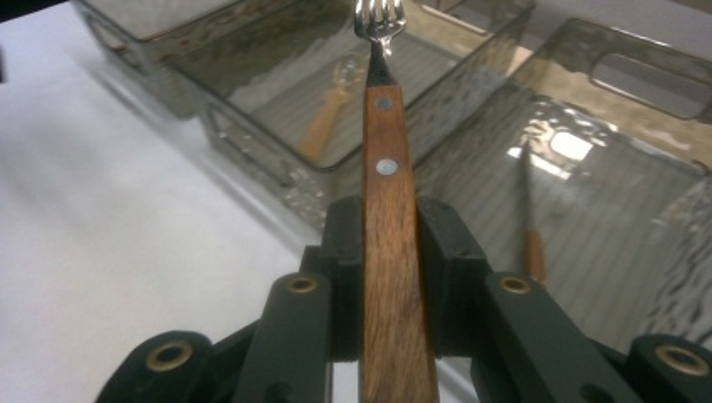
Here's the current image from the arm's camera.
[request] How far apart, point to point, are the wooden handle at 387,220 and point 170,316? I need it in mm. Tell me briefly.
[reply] The vector from the wooden handle at 387,220 to point 170,316 has a length of 200 millimeters.
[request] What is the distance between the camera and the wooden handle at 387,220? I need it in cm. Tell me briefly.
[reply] Seen from the camera, the wooden handle at 387,220 lies at a depth of 8.3 centimeters.
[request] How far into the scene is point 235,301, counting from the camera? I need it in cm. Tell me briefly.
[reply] The z-distance from the camera to point 235,301 is 23.3 centimeters.
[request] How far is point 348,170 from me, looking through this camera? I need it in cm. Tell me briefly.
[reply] Point 348,170 appears at a camera distance of 21.0 centimeters.
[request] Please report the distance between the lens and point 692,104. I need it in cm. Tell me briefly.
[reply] From where the picture was taken, point 692,104 is about 27.6 centimeters away.
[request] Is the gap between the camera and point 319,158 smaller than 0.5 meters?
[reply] Yes.
